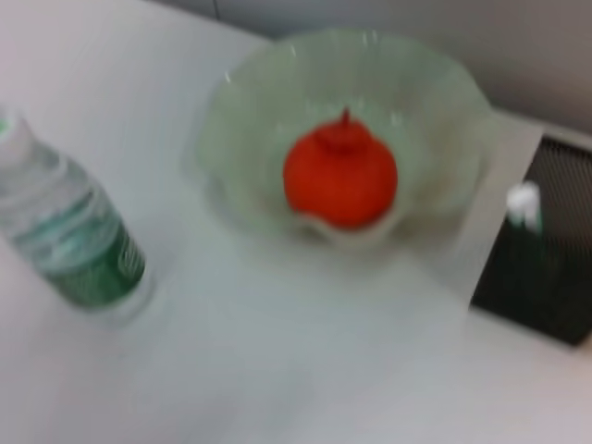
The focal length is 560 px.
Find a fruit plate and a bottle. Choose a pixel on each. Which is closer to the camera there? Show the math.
Fruit plate: pixel (445, 102), depth ≈ 44.0 cm
Bottle: pixel (77, 238), depth ≈ 31.1 cm
Compare the depths: 31.1 < 44.0
Closer: bottle
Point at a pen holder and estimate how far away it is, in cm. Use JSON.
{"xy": [548, 277], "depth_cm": 31.0}
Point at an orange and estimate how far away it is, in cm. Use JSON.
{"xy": [341, 176], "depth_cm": 38.4}
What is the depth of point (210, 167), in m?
0.401
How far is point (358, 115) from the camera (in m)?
0.481
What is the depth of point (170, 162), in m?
0.473
